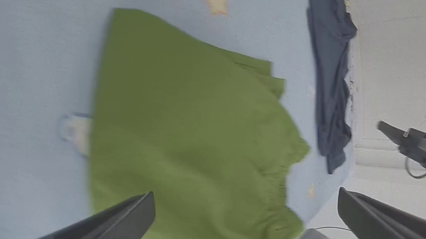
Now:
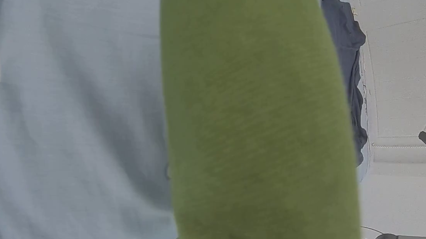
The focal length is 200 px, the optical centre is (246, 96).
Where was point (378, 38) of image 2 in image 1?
[371, 33]
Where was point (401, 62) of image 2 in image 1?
[393, 60]
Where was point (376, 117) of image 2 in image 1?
[362, 116]
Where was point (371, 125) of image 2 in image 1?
[356, 124]
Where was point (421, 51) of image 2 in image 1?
[415, 49]
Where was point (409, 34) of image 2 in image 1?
[404, 30]
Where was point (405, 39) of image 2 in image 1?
[399, 35]
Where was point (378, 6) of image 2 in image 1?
out of view
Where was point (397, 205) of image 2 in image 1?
hidden
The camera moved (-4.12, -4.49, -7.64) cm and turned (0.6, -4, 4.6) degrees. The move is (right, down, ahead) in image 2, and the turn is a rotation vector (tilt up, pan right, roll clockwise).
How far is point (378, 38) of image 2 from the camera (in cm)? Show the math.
In image 1: (371, 33)
Lens distortion: too large to triangulate
Estimated depth ≈ 79.9 cm
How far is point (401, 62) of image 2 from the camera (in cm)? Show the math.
In image 1: (393, 60)
Lens distortion: too large to triangulate
Estimated depth ≈ 72.9 cm
